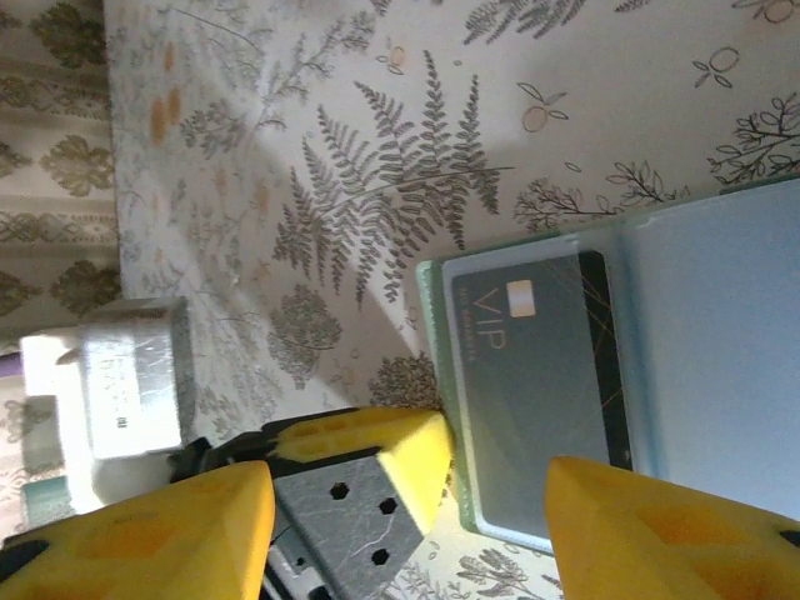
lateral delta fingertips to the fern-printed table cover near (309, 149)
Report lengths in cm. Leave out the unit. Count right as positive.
-4.7
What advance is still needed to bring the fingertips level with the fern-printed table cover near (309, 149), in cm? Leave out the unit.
18.7
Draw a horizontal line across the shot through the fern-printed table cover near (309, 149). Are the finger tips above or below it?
below
